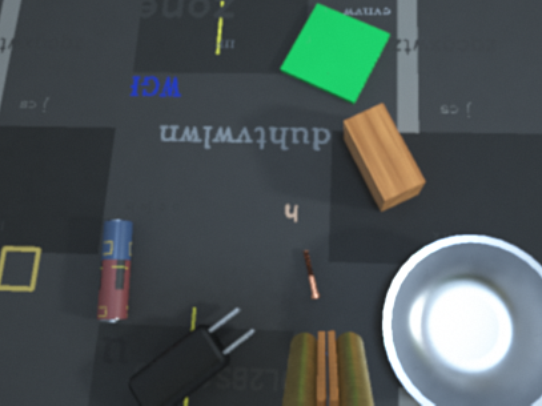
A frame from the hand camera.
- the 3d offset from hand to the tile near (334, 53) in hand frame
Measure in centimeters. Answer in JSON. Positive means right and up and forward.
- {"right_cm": 0.6, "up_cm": 10.4, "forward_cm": 15.9}
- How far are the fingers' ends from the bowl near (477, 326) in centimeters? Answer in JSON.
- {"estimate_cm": 13.2}
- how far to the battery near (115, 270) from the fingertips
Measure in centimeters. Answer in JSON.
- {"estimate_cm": 15.4}
